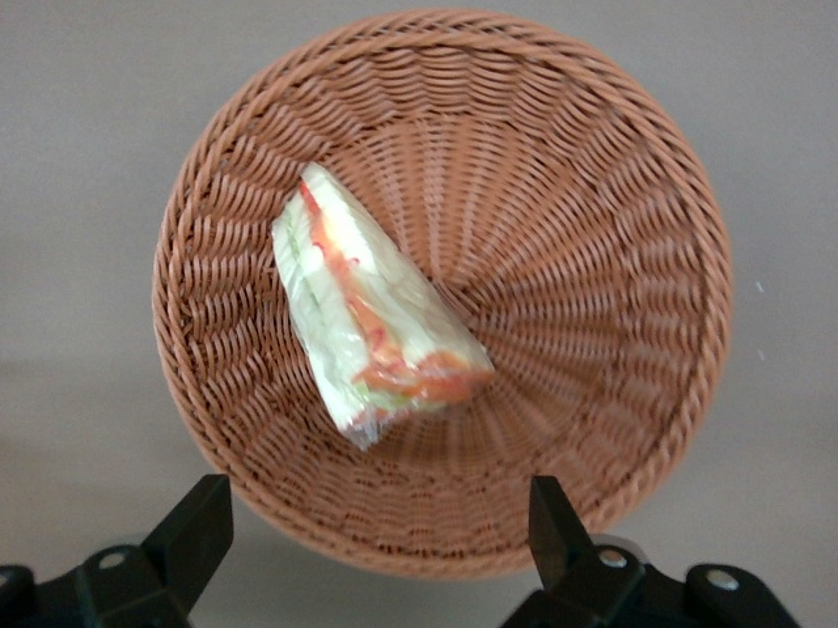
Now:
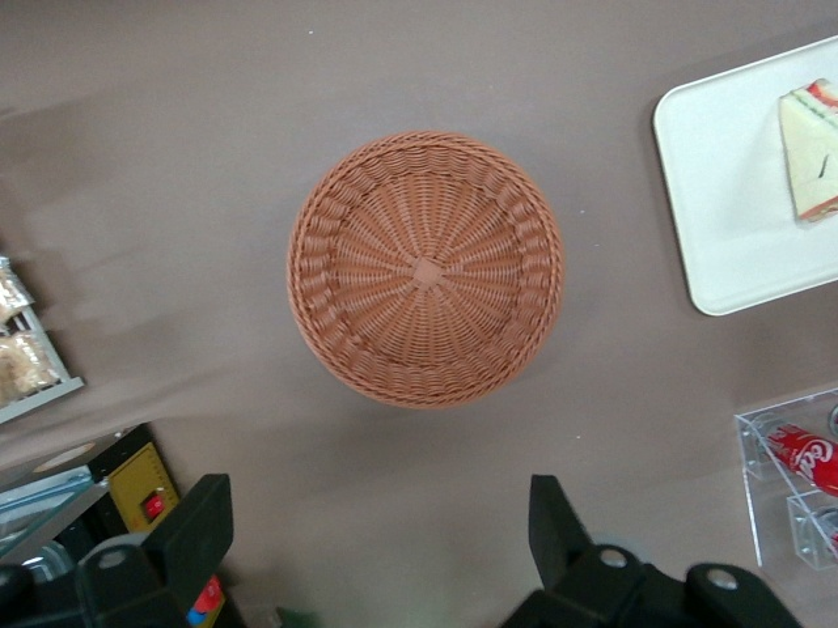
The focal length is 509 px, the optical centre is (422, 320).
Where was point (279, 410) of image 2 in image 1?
[115, 462]
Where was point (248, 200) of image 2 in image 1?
[144, 70]
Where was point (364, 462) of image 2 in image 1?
[238, 586]
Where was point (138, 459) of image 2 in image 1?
out of view
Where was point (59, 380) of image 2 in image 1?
out of view
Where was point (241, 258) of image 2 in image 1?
[107, 177]
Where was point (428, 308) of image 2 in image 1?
hidden
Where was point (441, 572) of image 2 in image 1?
out of view
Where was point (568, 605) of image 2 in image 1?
on the gripper
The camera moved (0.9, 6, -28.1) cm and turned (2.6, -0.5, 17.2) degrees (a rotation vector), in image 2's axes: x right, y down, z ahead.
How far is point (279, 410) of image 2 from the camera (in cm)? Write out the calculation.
In image 1: (115, 462)
Lens distortion: small
Corrected for the turn = (115, 462) rotated by (-2.6, 0.5, -17.2) degrees = (175, 572)
Parallax in y = 572 - 410 = 162 px
Pixels from centre = 572 - 320 = 252 px
Depth = (focal length · move down - pixels from centre · move ahead) / parallax = (509 · 6 - 252 · (-28.1)) / 162 = (3054 - (-7081.2)) / 162 = 10135.2 / 162 = 62.6 cm
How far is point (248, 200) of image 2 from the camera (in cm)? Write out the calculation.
In image 1: (144, 70)
Lens distortion: small
Corrected for the turn = (144, 70) rotated by (-2.6, 0.5, -17.2) degrees = (98, 189)
Parallax in x = 98 - 248 = -150 px
Pixels from centre = 98 - 422 = -324 px
Depth = (focal length · move right - pixels from centre · move ahead) / parallax = (509 · 0.9 - (-324) · (-28.1)) / (-150) = (458.1 - 9104.4) / (-150) = -8646.3 / (-150) = 57.6 cm
